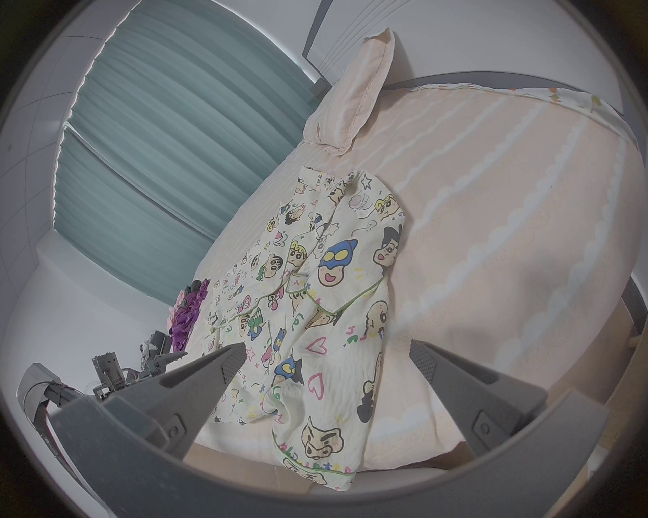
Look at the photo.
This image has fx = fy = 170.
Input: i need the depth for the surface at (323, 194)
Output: Roughly 13.2 inches.
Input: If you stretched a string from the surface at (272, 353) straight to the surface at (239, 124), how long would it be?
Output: Roughly 65.3 inches.
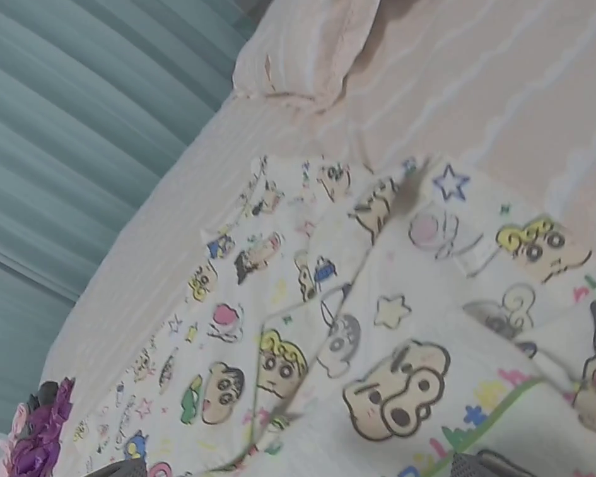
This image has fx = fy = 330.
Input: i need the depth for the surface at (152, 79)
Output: Roughly 53.2 inches.
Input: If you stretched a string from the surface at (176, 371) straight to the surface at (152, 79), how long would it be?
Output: Roughly 56.8 inches.
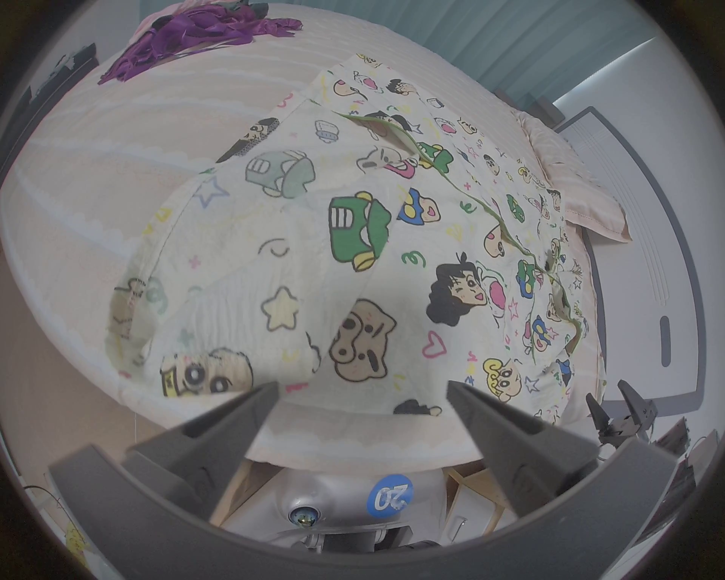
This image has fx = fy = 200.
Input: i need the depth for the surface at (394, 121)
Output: Roughly 6.1 inches.
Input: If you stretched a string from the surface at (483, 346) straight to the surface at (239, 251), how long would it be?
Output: Roughly 7.6 inches.
